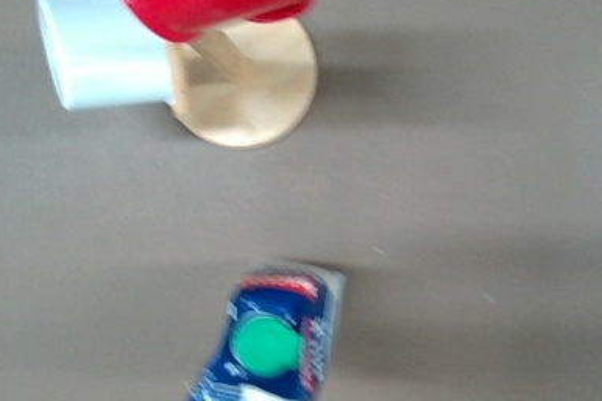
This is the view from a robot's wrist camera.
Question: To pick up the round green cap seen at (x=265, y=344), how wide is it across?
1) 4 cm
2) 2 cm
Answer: 1) 4 cm

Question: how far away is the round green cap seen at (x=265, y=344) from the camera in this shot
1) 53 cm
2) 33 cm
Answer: 2) 33 cm

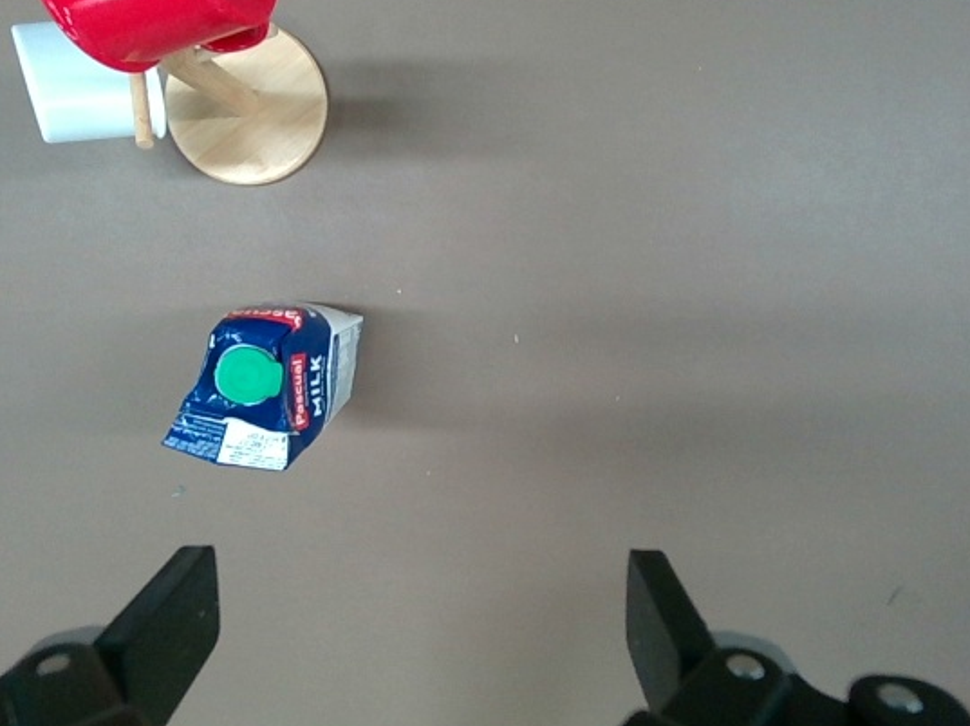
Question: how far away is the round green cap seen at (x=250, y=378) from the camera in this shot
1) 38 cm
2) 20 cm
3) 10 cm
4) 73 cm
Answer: 1) 38 cm

